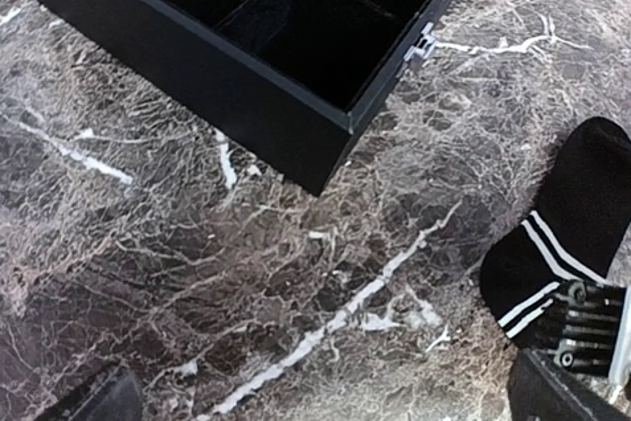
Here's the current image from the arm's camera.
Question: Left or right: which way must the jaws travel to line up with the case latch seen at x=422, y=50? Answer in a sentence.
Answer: Horizontally, the case latch seen at x=422, y=50 is offset from the gripper to the right.

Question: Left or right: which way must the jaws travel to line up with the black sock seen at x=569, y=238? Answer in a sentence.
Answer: Horizontally, the black sock seen at x=569, y=238 is offset from the gripper to the right.

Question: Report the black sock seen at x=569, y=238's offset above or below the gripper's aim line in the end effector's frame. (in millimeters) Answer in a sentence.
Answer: The up/down move of the end effector in its own frame that lines it up with the black sock seen at x=569, y=238 is 69 mm down.

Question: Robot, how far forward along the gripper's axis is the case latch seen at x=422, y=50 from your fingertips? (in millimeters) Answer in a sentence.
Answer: In the gripper's forward direction, the gap from the tips to the case latch seen at x=422, y=50 measures 141 mm.

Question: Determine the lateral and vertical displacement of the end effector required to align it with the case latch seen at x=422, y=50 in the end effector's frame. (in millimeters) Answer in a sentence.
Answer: The alignment correction needed for the case latch seen at x=422, y=50 in the tool frame is 46 mm right and 46 mm up.

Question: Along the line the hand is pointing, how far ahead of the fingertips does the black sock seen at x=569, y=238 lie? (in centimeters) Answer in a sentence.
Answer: The forward offset of the black sock seen at x=569, y=238 from the gripper's fingertips along the approach axis is 14.8 cm.

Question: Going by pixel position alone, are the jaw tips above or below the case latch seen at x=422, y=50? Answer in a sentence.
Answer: The jaw tips appear below the case latch seen at x=422, y=50 in the photo.

